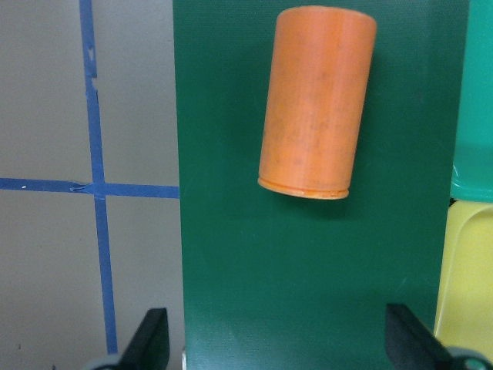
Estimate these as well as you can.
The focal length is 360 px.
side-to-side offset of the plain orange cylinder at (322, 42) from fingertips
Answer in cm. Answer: Right: 2.0 cm.
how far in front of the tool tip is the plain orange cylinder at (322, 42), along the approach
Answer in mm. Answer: About 5 mm.
